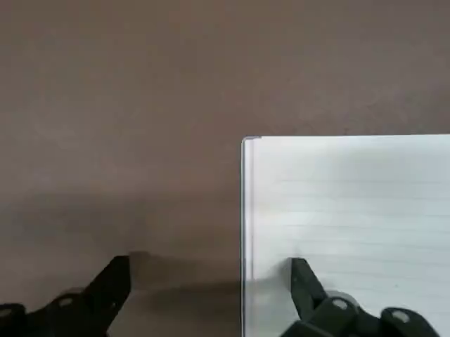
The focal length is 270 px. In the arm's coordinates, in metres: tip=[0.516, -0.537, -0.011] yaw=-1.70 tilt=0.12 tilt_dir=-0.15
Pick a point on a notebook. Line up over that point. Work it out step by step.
Notebook: pixel (355, 205)
Spot straight below the gripper: (211, 260)
Error right in the picture ≈ 0.078 m
Error up in the picture ≈ 0.032 m
Picture right, in the arm's axes = (cos(yaw), sin(yaw)) = (cos(-1.70), sin(-1.70)) = (-0.129, -0.992)
Picture up, in the arm's axes = (-sin(yaw), cos(yaw)) = (0.992, -0.129)
Move = error right × picture right + error up × picture up = 0.078 × (-0.129, -0.992) + 0.032 × (0.992, -0.129) = (0.022, -0.082) m
New position = tip + move = (0.516, -0.537) + (0.022, -0.082) = (0.538, -0.619) m
Distance to move = √(0.022² + (-0.082)²) = 0.085 m
Already lined up (within 0.02 m)? 0.085 ≥ 0.02, so no
